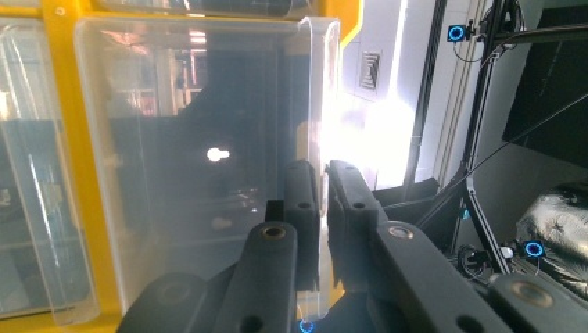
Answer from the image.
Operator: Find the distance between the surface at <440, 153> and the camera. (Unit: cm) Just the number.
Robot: 204
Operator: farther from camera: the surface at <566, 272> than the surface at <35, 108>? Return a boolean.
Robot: True
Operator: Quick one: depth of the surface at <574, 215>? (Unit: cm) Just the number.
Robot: 182
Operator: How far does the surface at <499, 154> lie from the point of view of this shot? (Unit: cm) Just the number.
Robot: 222
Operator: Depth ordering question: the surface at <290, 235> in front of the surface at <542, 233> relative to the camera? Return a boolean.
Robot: True
